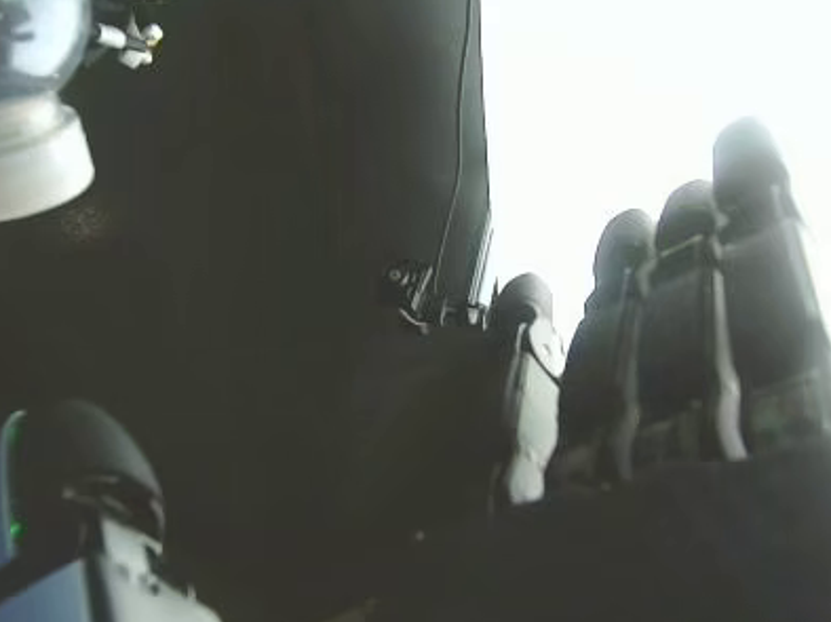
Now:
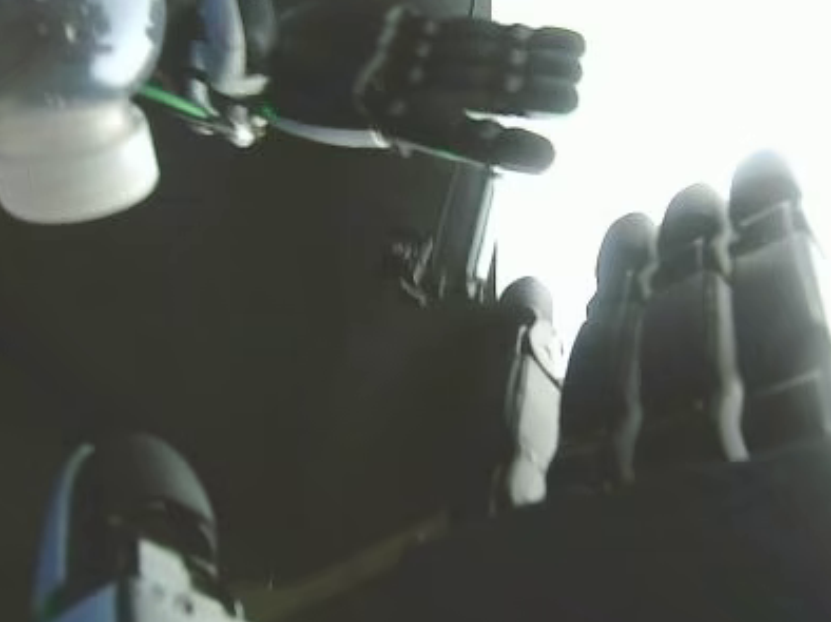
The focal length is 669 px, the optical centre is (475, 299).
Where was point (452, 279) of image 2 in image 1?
[453, 305]
